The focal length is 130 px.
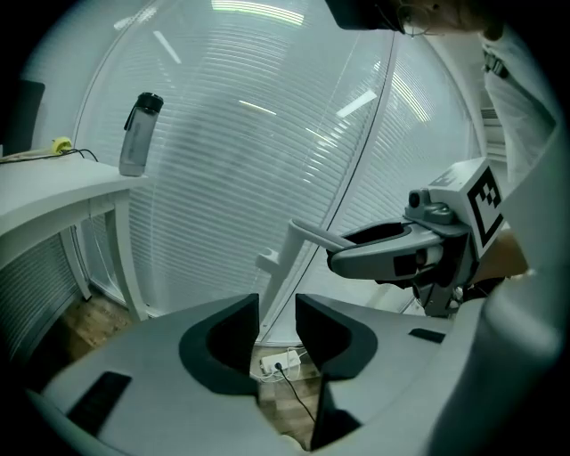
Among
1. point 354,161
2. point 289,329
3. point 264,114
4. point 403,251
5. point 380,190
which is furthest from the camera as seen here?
point 289,329

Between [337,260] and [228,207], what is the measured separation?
1.149 feet

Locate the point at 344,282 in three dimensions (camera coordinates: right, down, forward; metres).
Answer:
(0.277, 0.251, 0.565)

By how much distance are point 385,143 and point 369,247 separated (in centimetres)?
51.7

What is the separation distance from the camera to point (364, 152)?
37.6cm

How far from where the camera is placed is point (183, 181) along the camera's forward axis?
1.069 ft

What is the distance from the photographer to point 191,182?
1.090 feet

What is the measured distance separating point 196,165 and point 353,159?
0.478 meters

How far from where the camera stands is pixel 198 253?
412 millimetres

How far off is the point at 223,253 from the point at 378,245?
1.446 feet

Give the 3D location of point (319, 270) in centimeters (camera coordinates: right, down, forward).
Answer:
(13.9, 16.5, 50.8)

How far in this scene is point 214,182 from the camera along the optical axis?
34.5cm

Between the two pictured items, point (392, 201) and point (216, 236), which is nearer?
point (216, 236)

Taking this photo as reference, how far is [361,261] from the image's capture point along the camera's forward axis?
10.1 centimetres

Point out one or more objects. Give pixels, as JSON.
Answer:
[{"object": "handle", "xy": [313, 237]}, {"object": "power strip", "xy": [284, 362]}]

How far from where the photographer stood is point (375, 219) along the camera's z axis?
18.82 inches

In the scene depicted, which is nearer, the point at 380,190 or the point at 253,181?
the point at 253,181

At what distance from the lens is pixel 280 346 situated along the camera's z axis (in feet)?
2.220
